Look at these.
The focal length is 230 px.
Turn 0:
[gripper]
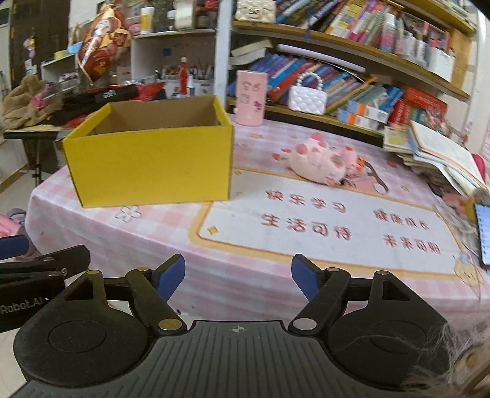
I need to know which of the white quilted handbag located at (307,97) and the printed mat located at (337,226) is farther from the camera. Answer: The white quilted handbag, I'd say.
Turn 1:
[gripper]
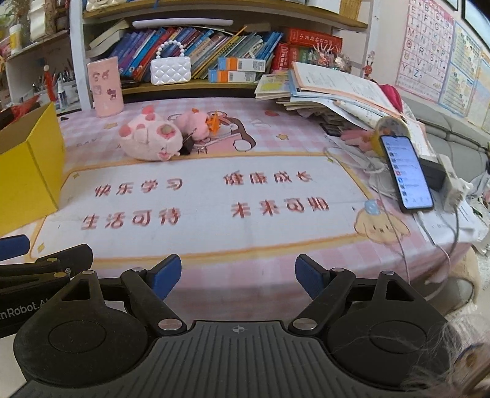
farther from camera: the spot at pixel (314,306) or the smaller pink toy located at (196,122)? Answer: That's the smaller pink toy located at (196,122).
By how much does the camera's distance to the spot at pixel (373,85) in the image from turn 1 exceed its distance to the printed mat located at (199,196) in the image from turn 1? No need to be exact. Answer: Roughly 0.24m farther from the camera.
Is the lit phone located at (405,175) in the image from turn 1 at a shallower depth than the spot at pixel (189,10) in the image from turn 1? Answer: Yes.
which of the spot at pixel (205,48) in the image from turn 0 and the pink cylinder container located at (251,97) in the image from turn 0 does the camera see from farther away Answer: The spot at pixel (205,48) in the image from turn 0.
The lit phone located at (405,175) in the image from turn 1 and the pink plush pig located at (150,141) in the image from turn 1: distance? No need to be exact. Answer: Roughly 0.44m.
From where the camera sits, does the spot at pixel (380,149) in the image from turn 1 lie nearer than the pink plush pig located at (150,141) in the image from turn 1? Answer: No.
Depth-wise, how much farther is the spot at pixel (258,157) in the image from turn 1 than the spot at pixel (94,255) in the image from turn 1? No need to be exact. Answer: Around 0.17m, I think.
